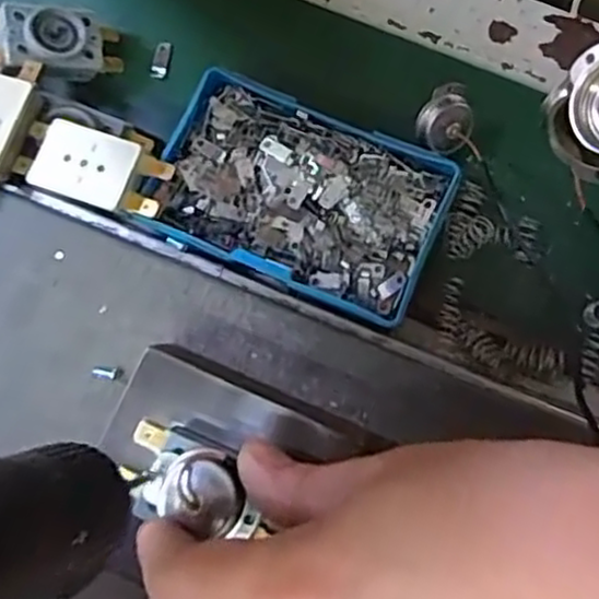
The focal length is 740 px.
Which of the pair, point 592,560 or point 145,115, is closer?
point 592,560

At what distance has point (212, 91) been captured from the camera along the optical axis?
0.31 m

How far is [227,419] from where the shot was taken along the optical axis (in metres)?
0.27

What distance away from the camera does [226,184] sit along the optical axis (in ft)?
1.03

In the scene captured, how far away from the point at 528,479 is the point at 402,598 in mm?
38

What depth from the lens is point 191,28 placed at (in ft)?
1.09

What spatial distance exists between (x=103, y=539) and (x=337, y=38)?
9.05 inches

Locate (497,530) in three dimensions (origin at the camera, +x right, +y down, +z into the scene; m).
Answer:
(0.046, 0.051, 0.176)

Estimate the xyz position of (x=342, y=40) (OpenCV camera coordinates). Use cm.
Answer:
(1.9, -12.1, 33.6)

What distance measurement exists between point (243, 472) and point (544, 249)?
14.9 centimetres

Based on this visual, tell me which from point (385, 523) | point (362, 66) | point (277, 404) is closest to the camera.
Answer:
point (385, 523)

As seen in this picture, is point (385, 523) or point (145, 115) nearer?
point (385, 523)

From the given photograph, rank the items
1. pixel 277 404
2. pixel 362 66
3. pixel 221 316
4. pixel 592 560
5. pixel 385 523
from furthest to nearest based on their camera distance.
1. pixel 362 66
2. pixel 221 316
3. pixel 277 404
4. pixel 385 523
5. pixel 592 560

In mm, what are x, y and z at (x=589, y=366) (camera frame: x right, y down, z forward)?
(117, 27, 296)

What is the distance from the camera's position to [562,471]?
174 millimetres

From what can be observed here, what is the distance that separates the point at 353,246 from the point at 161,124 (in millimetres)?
105

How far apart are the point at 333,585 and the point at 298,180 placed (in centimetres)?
16.9

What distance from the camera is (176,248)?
30.8cm

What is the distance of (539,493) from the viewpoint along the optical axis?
174mm

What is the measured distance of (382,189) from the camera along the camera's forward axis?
1.003ft

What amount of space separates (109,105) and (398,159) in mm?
133

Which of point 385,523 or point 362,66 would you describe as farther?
point 362,66

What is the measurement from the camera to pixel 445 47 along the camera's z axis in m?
0.31
